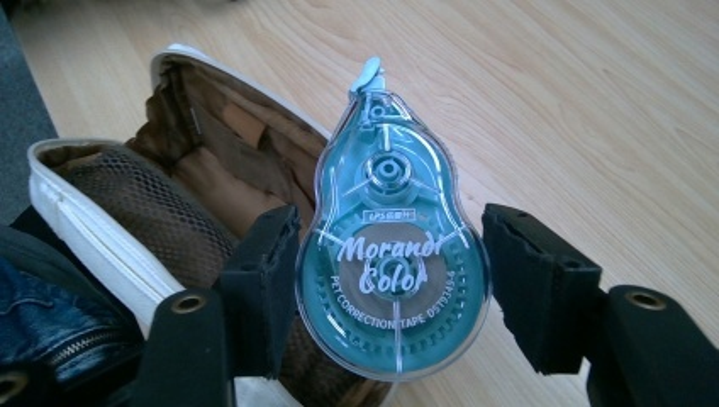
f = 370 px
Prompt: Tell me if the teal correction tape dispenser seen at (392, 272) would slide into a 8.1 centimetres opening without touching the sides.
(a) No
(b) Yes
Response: b

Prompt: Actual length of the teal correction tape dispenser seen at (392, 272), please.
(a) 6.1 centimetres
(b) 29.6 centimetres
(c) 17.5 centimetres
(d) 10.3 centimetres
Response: a

